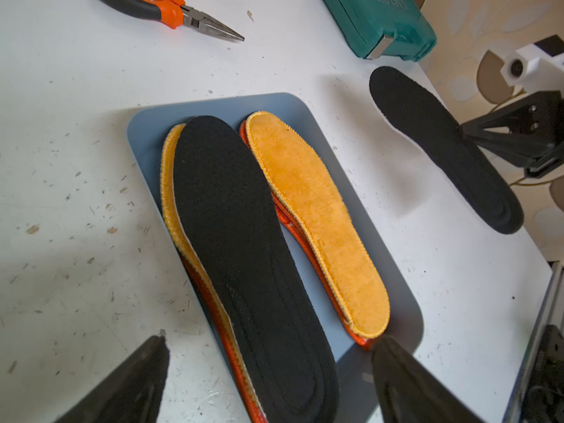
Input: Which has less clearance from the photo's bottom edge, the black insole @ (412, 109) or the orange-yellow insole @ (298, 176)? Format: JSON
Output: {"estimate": "the orange-yellow insole"}
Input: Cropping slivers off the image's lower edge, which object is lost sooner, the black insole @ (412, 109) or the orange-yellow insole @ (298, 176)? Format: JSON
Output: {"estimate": "the orange-yellow insole"}
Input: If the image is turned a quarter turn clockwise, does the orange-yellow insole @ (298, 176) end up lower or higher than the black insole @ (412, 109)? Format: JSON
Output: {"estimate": "higher"}
